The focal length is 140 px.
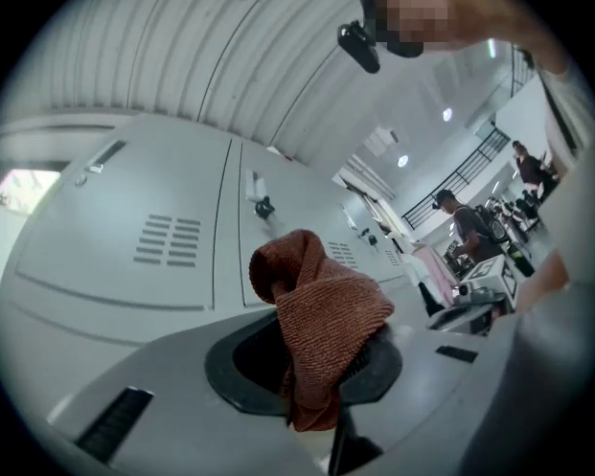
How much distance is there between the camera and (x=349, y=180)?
396.9 cm

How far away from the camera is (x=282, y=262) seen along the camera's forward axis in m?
0.08

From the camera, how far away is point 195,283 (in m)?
0.12

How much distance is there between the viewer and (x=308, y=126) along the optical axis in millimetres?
1223

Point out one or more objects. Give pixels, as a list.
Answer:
- cloth (323, 306)

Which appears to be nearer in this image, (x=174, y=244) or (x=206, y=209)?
(x=174, y=244)

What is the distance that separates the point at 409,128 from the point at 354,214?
4861mm

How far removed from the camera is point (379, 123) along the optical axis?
1059 millimetres

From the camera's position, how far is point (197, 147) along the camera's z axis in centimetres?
23.6

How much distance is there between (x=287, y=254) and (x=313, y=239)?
0.078 feet

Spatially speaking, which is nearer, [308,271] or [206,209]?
[308,271]

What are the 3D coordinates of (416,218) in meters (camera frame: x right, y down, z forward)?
(4.411, -0.719, 4.487)

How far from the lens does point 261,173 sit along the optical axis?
30.0 centimetres

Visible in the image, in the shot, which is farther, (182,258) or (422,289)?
(422,289)

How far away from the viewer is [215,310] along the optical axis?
115mm

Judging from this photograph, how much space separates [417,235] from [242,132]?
19.517 ft

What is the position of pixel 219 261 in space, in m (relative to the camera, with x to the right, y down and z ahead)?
(-0.085, 0.026, 0.145)

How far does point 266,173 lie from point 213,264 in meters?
0.25
